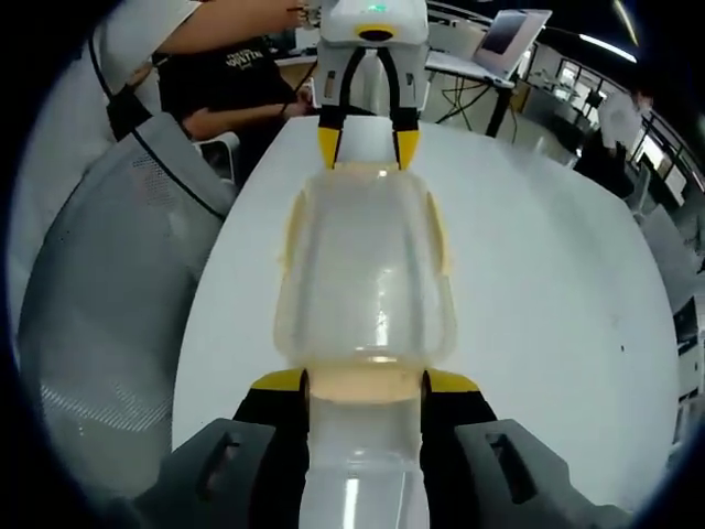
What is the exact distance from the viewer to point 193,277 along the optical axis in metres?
0.231

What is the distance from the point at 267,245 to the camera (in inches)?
9.27

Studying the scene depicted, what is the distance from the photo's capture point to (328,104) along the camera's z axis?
0.524ft

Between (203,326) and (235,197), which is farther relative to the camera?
(235,197)

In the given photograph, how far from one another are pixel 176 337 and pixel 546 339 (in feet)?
1.367

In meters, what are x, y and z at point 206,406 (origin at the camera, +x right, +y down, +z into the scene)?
(-0.137, 0.122, 0.147)

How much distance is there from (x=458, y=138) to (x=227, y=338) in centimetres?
50.4

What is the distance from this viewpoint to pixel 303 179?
11.57 inches

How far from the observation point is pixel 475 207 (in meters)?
0.279

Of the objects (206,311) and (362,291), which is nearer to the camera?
(362,291)

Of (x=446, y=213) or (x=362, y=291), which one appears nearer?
(x=362, y=291)

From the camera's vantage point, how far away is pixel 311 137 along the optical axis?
0.362m

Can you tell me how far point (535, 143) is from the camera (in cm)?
221.0

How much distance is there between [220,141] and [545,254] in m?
0.850

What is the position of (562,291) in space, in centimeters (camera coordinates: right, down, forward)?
(25.8, 3.0, 21.7)

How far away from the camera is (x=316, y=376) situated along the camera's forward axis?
10.9 centimetres

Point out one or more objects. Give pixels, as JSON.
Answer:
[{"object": "laptop", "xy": [507, 33]}, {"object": "clear plastic food container", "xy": [369, 276]}, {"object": "grey mesh chair", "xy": [99, 298]}]
